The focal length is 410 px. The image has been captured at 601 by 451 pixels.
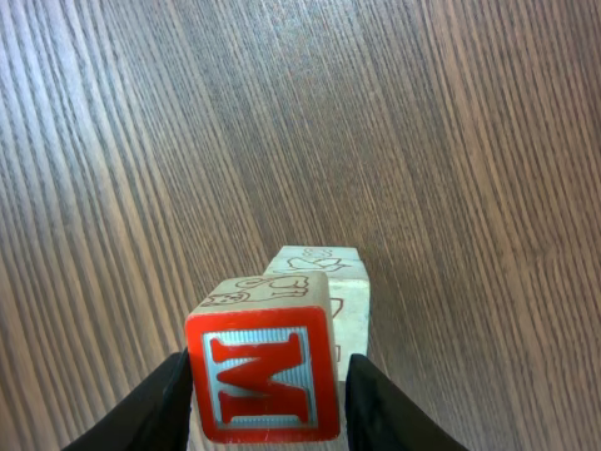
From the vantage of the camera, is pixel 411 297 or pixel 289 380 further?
pixel 411 297

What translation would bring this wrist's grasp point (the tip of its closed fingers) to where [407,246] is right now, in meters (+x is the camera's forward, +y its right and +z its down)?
(0.076, 0.051, -0.026)

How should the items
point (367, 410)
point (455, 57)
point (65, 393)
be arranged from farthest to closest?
point (65, 393) → point (455, 57) → point (367, 410)

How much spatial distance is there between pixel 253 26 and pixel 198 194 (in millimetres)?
73

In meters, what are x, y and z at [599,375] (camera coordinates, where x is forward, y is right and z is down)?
(0.173, 0.120, 0.061)

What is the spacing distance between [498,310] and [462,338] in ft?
0.06

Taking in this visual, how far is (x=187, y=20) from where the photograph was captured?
164 mm

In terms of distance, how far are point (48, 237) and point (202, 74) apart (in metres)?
0.10

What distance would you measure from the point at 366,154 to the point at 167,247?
3.74 inches

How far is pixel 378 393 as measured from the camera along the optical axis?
0.07 m

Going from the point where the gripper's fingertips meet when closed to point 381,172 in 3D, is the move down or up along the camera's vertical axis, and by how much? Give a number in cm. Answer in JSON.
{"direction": "up", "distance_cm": 5.6}

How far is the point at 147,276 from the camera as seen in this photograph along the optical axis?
180 millimetres

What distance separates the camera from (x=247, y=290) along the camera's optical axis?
101 millimetres

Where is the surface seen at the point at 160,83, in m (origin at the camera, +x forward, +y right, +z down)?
(0.168, -0.060, -0.061)

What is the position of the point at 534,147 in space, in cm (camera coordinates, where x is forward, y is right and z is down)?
(16.3, 9.0, -3.0)

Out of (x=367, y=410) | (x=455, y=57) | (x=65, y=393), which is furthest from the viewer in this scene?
(x=65, y=393)

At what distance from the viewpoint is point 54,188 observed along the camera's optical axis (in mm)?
178

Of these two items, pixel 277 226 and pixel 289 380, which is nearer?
pixel 289 380

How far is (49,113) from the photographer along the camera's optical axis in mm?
173

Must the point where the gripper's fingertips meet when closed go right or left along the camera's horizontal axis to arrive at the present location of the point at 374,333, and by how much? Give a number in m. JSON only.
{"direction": "right", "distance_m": 0.039}

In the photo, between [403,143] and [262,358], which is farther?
[403,143]

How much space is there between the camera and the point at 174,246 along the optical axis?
6.99 inches

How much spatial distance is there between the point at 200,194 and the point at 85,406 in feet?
0.40

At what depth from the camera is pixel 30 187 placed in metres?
0.18

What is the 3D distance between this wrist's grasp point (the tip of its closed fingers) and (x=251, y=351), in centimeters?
1.2

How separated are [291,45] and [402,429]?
0.14 meters

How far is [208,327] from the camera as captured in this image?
85 mm
